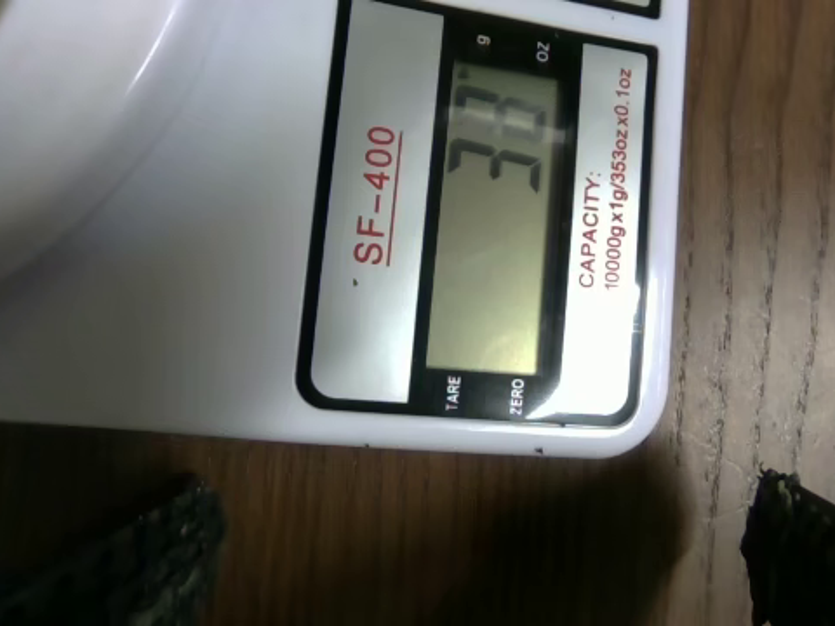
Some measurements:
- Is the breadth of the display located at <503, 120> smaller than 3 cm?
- yes
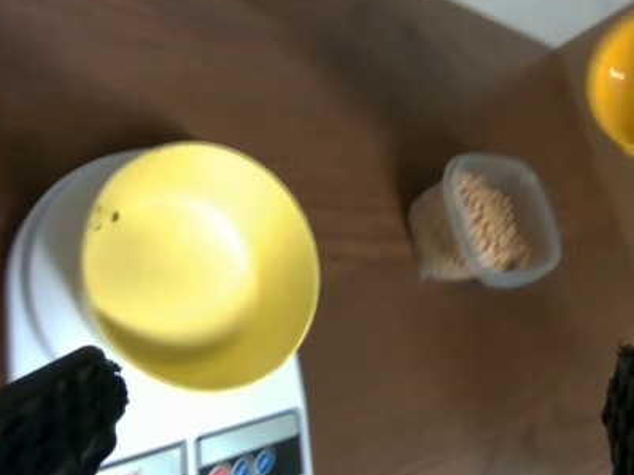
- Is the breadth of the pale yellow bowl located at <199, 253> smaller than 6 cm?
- no
